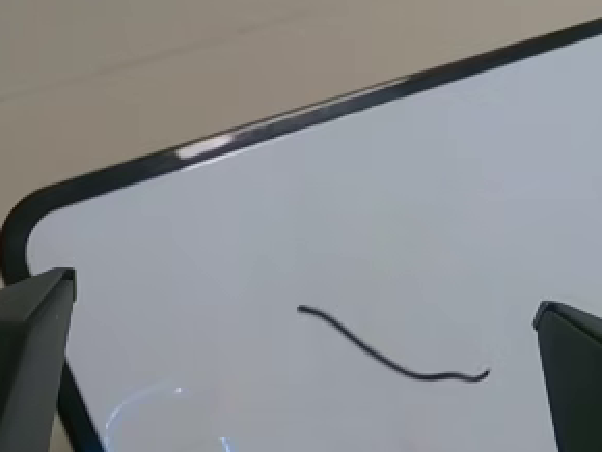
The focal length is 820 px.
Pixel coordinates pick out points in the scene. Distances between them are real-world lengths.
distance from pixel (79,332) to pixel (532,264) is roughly 4.4 in
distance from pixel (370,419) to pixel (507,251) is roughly 2.2 in
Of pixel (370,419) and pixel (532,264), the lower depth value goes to pixel (370,419).
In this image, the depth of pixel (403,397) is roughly 6.7 in.
